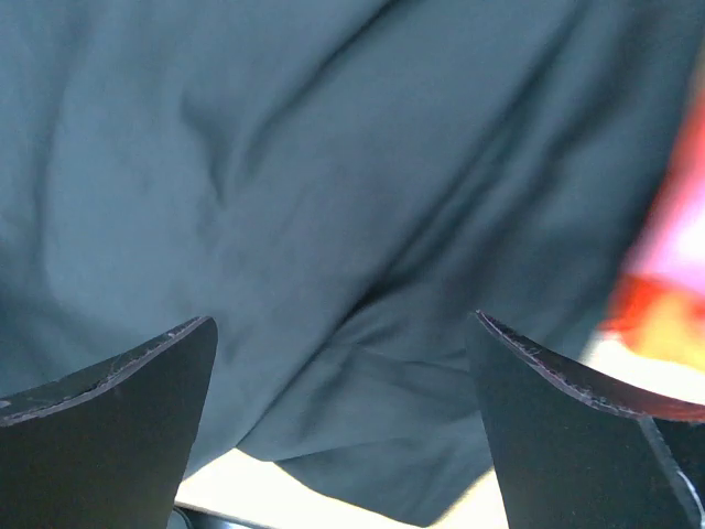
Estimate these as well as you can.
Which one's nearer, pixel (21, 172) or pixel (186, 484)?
pixel (21, 172)
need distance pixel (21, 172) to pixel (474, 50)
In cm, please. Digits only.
26.1
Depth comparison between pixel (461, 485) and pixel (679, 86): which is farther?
pixel (461, 485)
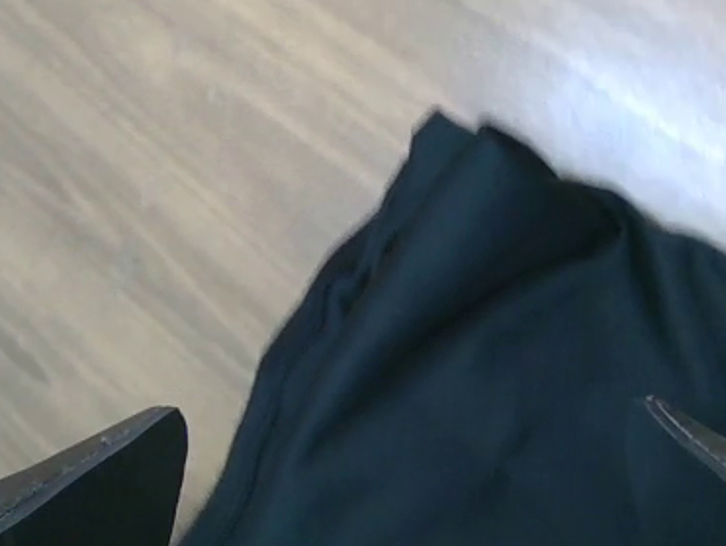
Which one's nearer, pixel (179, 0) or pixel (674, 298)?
pixel (674, 298)
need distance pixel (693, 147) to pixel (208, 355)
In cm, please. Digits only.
18.7
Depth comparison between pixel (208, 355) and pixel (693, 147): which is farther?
pixel (208, 355)
